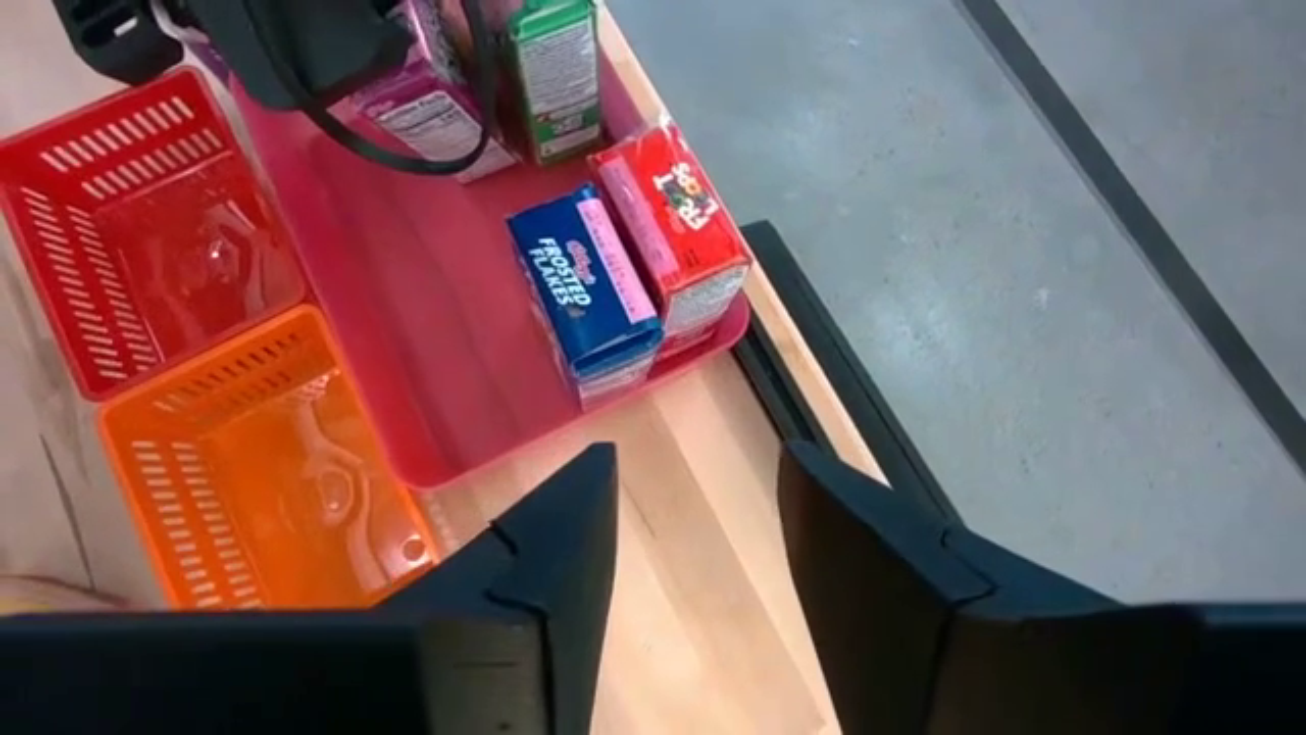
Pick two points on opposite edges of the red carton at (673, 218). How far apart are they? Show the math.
Actual span ≈ 8.6 cm
Edges: (643, 134), (711, 324)
Span in the image = √((711 − 643)² + (324 − 134)²) = 202 px
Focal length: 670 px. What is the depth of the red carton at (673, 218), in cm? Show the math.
Distance from the camera = focal length × actual span ÷ span in the image = 670 × 8.6 ÷ 202 = 28.5 cm
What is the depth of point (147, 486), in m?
0.309
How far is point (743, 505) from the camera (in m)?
0.368
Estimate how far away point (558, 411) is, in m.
0.374
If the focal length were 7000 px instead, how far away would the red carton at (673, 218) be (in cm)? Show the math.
Distance from the camera = focal length × actual span ÷ span in the image = 7000 × 8.6 ÷ 202 = 298.0 cm
